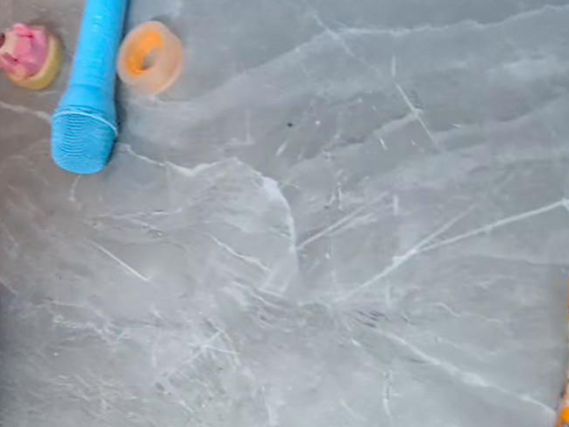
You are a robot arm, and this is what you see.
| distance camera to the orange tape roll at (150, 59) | 0.47 m. |
